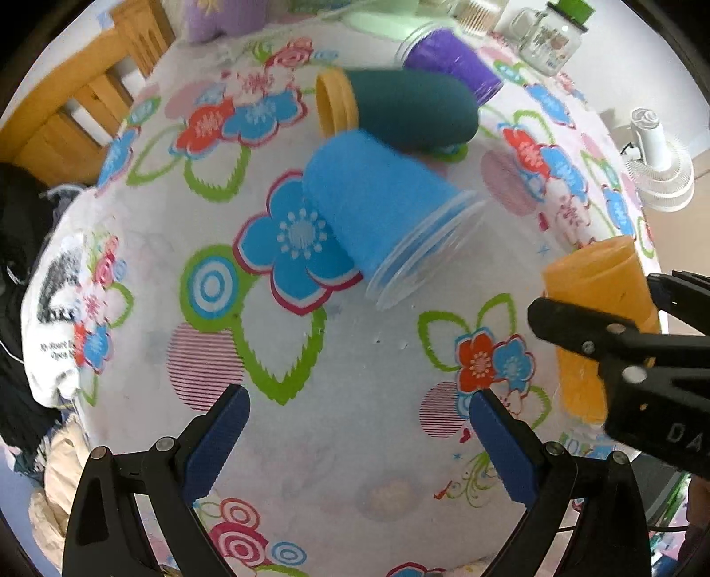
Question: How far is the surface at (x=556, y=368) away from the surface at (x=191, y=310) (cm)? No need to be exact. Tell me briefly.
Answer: My estimate is 27 centimetres.

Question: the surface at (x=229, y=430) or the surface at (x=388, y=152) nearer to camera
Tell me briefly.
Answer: The surface at (x=229, y=430) is nearer.

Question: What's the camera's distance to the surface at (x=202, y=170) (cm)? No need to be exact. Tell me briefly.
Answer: Roughly 17 centimetres from the viewpoint.

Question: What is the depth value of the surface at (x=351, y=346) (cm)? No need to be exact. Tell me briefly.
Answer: The depth is 16 centimetres.

